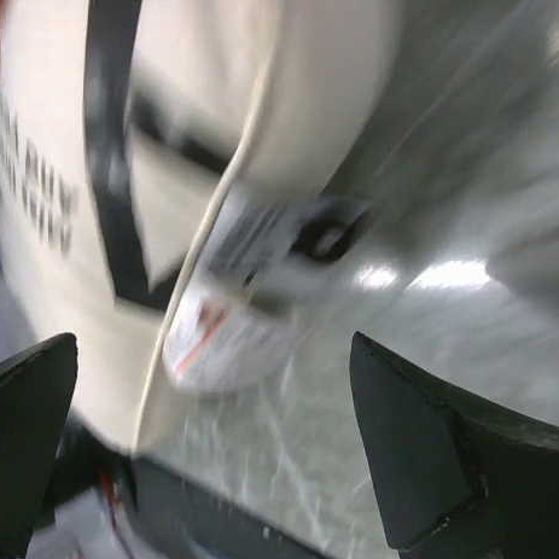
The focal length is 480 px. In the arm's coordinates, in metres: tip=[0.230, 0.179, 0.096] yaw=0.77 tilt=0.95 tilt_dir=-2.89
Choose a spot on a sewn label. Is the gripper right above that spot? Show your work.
Sewn label: at (255, 278)
Going straight down, the gripper lands at: (372, 274)
Offset right in the picture ~ 0.002 m
Offset up in the picture ~ 0.019 m
Picture right, in the arm's axes = (cos(yaw), sin(yaw)) = (cos(0.77), sin(0.77)) = (0.718, 0.696)
Picture up, in the arm's axes = (-sin(yaw), cos(yaw)) = (-0.696, 0.718)
Move = offset right * picture right + offset up * picture up = 0.002 * (0.718, 0.696) + 0.019 * (-0.696, 0.718) = (-0.012, 0.015) m
Goal = tip + move = (0.230, 0.179) + (-0.012, 0.015) = (0.218, 0.194) m
Length of the move = sqrt((-0.012)**2 + 0.015**2) = 0.019 m
Lined up (within 0.02 m)? 0.019 < 0.02, so yes
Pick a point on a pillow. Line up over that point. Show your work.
Pillow: at (184, 50)
Going straight down, the gripper lands at: (372, 274)
Offset right in the picture ~ -0.002 m
Offset up in the picture ~ 0.083 m
Picture right, in the arm's axes = (cos(yaw), sin(yaw)) = (cos(0.77), sin(0.77)) = (0.718, 0.696)
Picture up, in the arm's axes = (-sin(yaw), cos(yaw)) = (-0.696, 0.718)
Move = offset right * picture right + offset up * picture up = -0.002 * (0.718, 0.696) + 0.083 * (-0.696, 0.718) = (-0.059, 0.058) m
Goal = tip + move = (0.230, 0.179) + (-0.059, 0.058) = (0.171, 0.237) m
Length of the move = sqrt((-0.059)**2 + 0.058**2) = 0.083 m
Lined up before the move (within 0.02 m)? 0.083 >= 0.02, so no
